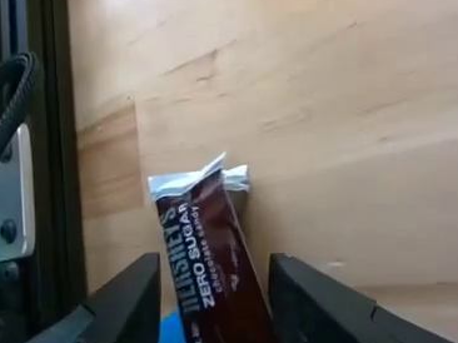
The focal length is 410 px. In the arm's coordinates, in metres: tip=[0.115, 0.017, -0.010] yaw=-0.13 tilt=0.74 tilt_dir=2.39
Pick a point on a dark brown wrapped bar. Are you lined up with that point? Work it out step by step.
Dark brown wrapped bar: pixel (207, 272)
Going straight down, the gripper lands at: (217, 270)
Error right in the image ~ -0.002 m
Error up in the image ~ 0.000 m
Image right, in the arm's axes = (cos(yaw), sin(yaw)) = (cos(-0.13), sin(-0.13)) = (0.992, -0.130)
Image up, in the arm's axes = (-sin(yaw), cos(yaw)) = (0.130, 0.992)
Move = error right * image right + error up * image up = -0.002 * (0.992, -0.130) + 0.000 * (0.130, 0.992) = (-0.002, 0.000) m
Target = tip + move = (0.115, 0.017) + (-0.002, 0.000) = (0.113, 0.017) m
Length of the move = sqrt((-0.002)**2 + 0.000**2) = 0.002 m
Lined up (within 0.02 m)? 0.002 < 0.02, so yes
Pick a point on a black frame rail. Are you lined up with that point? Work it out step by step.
Black frame rail: pixel (46, 159)
Going straight down, the gripper lands at: (217, 270)
Error right in the image ~ -0.073 m
Error up in the image ~ 0.037 m
Image right, in the arm's axes = (cos(yaw), sin(yaw)) = (cos(-0.13), sin(-0.13)) = (0.992, -0.130)
Image up, in the arm's axes = (-sin(yaw), cos(yaw)) = (0.130, 0.992)
Move = error right * image right + error up * image up = -0.073 * (0.992, -0.130) + 0.037 * (0.130, 0.992) = (-0.068, 0.046) m
Target = tip + move = (0.115, 0.017) + (-0.068, 0.046) = (0.047, 0.063) m
Length of the move = sqrt((-0.068)**2 + 0.046**2) = 0.082 m
Lined up (within 0.02 m)? 0.082 >= 0.02, so no
